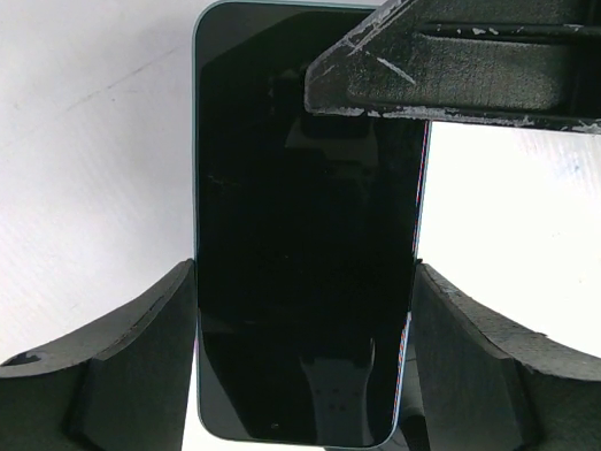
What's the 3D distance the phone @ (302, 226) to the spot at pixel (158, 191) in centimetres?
10.2 centimetres
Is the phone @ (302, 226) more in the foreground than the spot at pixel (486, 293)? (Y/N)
Y
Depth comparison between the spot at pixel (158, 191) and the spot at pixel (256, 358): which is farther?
the spot at pixel (158, 191)
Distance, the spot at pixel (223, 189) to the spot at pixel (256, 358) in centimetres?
5.7 centimetres
